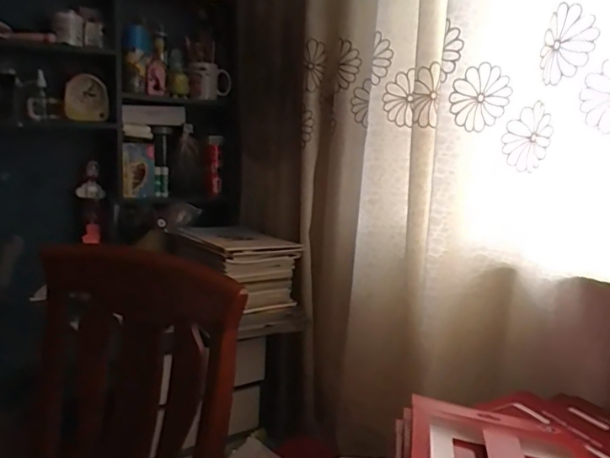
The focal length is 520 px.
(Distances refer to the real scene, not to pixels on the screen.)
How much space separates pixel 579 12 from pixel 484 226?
0.37 m

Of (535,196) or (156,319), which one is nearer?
(535,196)

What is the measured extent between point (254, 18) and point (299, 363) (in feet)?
2.88

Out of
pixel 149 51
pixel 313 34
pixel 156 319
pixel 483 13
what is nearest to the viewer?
pixel 483 13

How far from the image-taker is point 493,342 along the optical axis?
0.95m

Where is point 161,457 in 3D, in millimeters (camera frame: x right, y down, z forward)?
(-252, 401, 903)

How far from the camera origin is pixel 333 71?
1.21 metres

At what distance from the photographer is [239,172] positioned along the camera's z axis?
148.8 cm

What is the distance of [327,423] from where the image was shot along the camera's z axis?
1.30m

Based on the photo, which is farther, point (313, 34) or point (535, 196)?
point (313, 34)

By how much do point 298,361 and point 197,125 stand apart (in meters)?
0.70

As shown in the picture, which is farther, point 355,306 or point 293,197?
point 293,197

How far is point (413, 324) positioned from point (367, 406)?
366 millimetres

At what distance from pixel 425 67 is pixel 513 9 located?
168mm

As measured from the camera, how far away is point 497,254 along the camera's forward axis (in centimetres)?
93.2

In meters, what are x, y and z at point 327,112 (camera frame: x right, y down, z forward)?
(0.055, -0.285, 1.259)

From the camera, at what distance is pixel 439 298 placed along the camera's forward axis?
0.95m

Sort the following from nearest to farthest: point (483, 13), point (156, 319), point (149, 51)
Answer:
1. point (483, 13)
2. point (156, 319)
3. point (149, 51)

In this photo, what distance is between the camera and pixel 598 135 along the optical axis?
759 mm

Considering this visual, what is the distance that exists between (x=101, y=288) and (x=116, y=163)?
394 mm

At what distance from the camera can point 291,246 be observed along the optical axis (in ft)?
4.11

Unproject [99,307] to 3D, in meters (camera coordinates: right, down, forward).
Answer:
(-0.409, 0.157, 1.027)

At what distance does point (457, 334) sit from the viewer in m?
0.96
